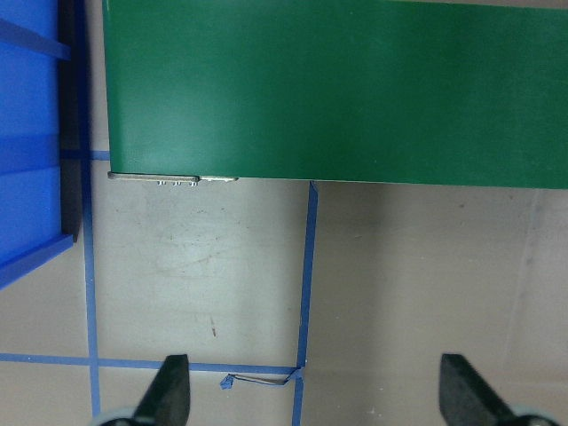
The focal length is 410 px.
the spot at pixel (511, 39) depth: 34 centimeters
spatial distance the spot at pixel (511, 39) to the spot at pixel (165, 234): 37 centimeters
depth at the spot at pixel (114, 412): 49 centimeters
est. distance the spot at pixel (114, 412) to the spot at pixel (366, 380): 30 centimeters
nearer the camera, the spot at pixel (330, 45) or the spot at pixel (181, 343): The spot at pixel (330, 45)
